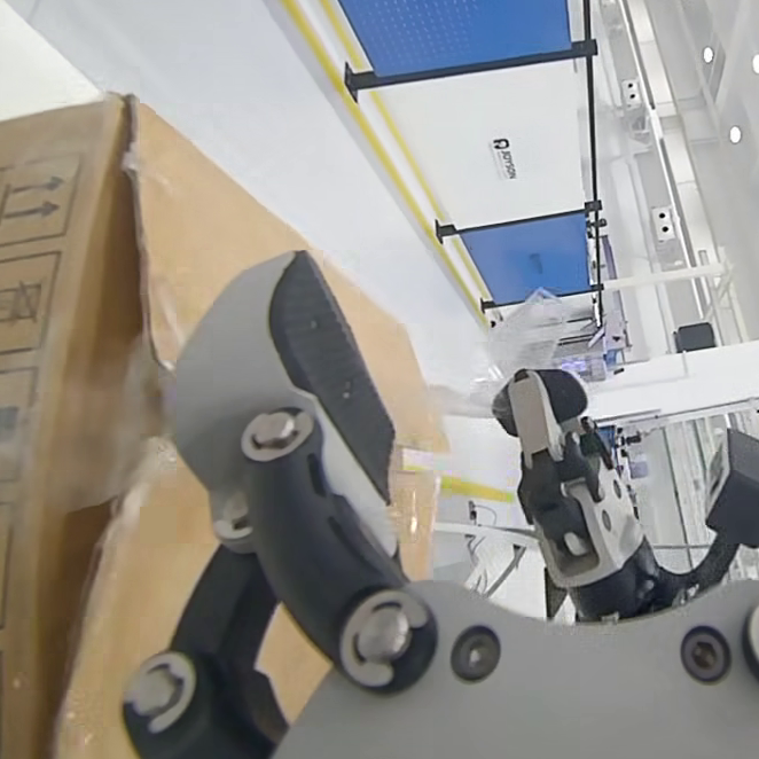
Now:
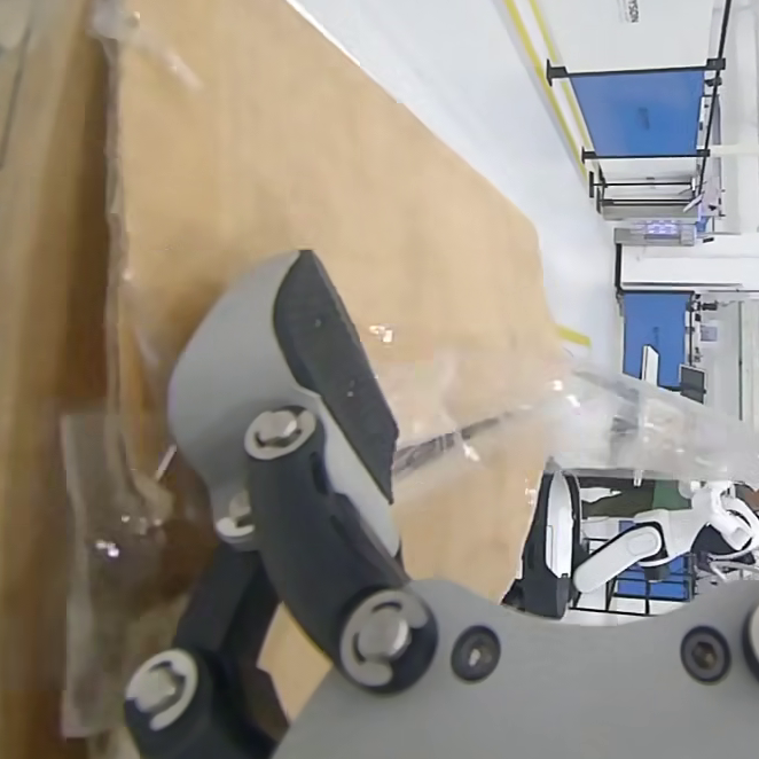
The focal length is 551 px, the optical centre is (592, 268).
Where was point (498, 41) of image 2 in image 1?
[386, 207]
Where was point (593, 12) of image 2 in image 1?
[473, 173]
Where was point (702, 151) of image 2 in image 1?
[596, 286]
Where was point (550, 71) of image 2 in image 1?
[440, 230]
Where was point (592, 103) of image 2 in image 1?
[484, 255]
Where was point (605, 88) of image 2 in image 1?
[495, 240]
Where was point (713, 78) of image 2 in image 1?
[594, 219]
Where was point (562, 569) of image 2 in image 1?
out of view
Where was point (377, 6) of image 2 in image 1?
[263, 184]
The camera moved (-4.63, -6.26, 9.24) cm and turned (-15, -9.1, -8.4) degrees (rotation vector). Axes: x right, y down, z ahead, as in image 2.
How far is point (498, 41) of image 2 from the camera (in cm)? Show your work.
Match in image 1: (386, 207)
Lens distortion: small
Without the rotation = (386, 207) rotated by (15, 9.1, 8.4) degrees = (492, 35)
Disparity in x = 492 - 498 = -6 px, too small to triangulate
Estimated depth ≈ 263.6 cm
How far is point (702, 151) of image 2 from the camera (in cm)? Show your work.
Match in image 1: (596, 286)
Lens distortion: small
Without the rotation = (596, 286) rotated by (15, 9.1, 8.4) degrees = (694, 146)
Disparity in x = 694 - 702 = -8 px, too small to triangulate
Estimated depth ≈ 447.8 cm
